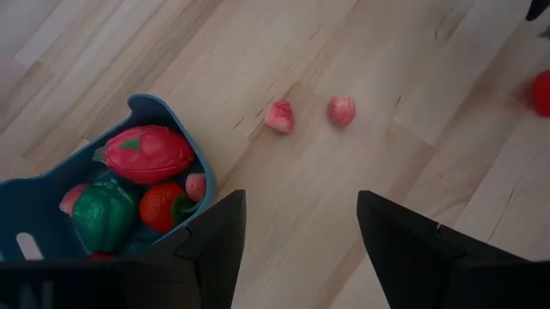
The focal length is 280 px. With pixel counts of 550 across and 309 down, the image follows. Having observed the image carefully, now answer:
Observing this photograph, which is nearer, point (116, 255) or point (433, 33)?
point (116, 255)

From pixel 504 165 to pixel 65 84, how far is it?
0.420 metres

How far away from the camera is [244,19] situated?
274mm

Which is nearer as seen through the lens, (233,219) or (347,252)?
(233,219)

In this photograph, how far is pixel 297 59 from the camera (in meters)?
0.265

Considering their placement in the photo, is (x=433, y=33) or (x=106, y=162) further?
(x=433, y=33)

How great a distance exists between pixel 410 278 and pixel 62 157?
30.9cm

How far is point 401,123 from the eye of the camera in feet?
0.825

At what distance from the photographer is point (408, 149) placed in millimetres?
248

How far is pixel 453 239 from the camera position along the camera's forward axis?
6.7cm

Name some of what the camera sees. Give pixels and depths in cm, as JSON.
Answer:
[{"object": "green pepper", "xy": [104, 215], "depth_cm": 21.3}, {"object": "pink-red fruit", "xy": [147, 153], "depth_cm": 21.0}, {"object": "strawberry", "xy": [161, 209], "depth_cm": 21.7}]

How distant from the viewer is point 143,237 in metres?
0.241

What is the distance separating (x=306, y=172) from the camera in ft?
0.820

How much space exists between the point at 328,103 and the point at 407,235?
198mm

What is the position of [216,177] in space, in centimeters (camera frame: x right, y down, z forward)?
(-5.5, 1.8, 25.4)

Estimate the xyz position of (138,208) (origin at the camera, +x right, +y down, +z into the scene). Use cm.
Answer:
(-11.7, 4.3, 23.5)

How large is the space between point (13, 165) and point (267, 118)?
0.251 meters

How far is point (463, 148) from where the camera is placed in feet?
0.805
